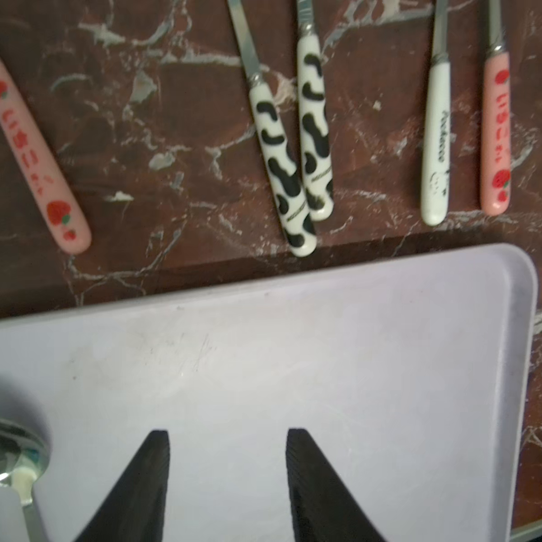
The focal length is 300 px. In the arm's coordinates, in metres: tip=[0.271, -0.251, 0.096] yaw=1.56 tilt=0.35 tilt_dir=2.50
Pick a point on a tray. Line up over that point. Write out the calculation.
Tray: pixel (357, 352)
Spot straight below the gripper: (197, 338)
Gap right in the picture ≈ 0.100 m
Gap up in the picture ≈ -0.018 m
Picture right, in the arm's axes = (cos(yaw), sin(yaw)) = (cos(1.56), sin(1.56)) = (0.011, 1.000)
Picture up, in the arm's axes = (-sin(yaw), cos(yaw)) = (-1.000, 0.011)
Move = gap right * picture right + gap up * picture up = 0.100 * (0.011, 1.000) + (-0.018) * (-1.000, 0.011) = (0.019, 0.100) m
Goal = tip + move = (0.271, -0.251) + (0.019, 0.100) = (0.290, -0.151) m
Distance to move = sqrt(0.019^2 + 0.100^2) = 0.102 m
Lined up before moving (within 0.02 m)? 0.102 >= 0.02, so no
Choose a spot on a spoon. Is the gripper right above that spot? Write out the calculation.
Spoon: pixel (1, 450)
Spot straight below the gripper: (197, 338)
Gap right in the picture ≈ -0.097 m
Gap up in the picture ≈ -0.038 m
Picture right, in the arm's axes = (cos(yaw), sin(yaw)) = (cos(1.56), sin(1.56)) = (0.011, 1.000)
Picture up, in the arm's axes = (-sin(yaw), cos(yaw)) = (-1.000, 0.011)
Move = gap right * picture right + gap up * picture up = -0.097 * (0.011, 1.000) + (-0.038) * (-1.000, 0.011) = (0.037, -0.097) m
Goal = tip + move = (0.271, -0.251) + (0.037, -0.097) = (0.308, -0.348) m
Distance to move = sqrt(0.037^2 + (-0.097)^2) = 0.104 m
Lined up (within 0.02 m)? 0.104 >= 0.02, so no
